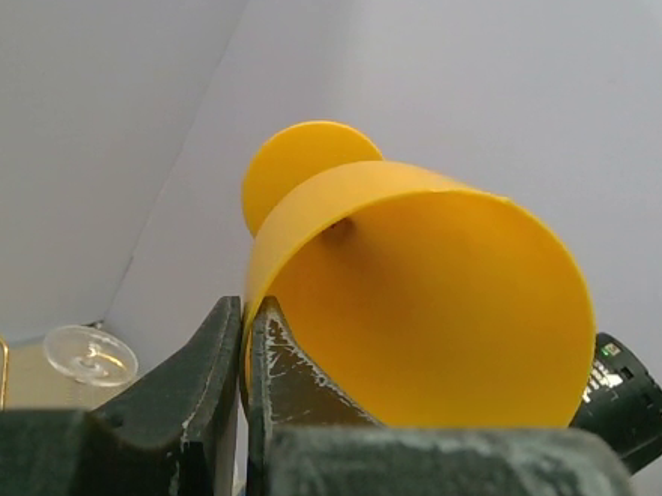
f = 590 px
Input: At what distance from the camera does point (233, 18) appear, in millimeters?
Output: 914 millimeters
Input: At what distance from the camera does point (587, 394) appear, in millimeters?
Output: 302 millimeters
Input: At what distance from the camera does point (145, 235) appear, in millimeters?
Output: 1027 millimeters
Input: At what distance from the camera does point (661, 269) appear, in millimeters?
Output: 701 millimeters
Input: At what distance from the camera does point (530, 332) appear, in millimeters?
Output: 158 millimeters
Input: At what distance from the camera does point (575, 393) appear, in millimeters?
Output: 147 millimeters
